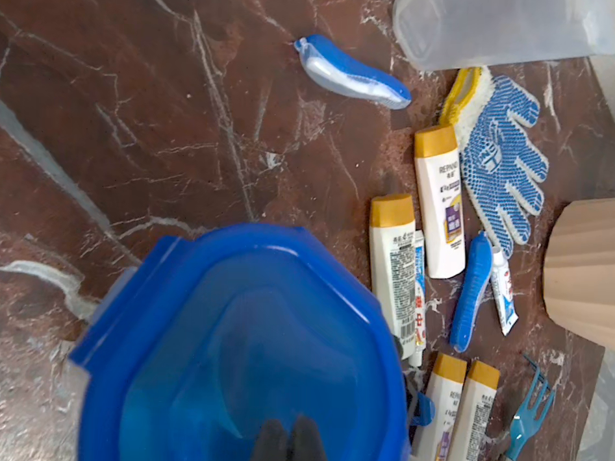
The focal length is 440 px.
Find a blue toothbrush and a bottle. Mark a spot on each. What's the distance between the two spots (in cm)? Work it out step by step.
Blue toothbrush: pixel (478, 250), depth ≈ 42.2 cm
Bottle: pixel (439, 183), depth ≈ 35.2 cm
Offset in the image plane ≈ 8.6 cm
Depth offset = 42.2 - 35.2 = 7.0 cm
Distance = √(offset in the image plane² + depth offset²) = √(8.6² + 7.0²) = 11.1 cm
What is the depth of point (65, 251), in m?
0.210
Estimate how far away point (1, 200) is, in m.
0.192
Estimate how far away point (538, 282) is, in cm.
53.7
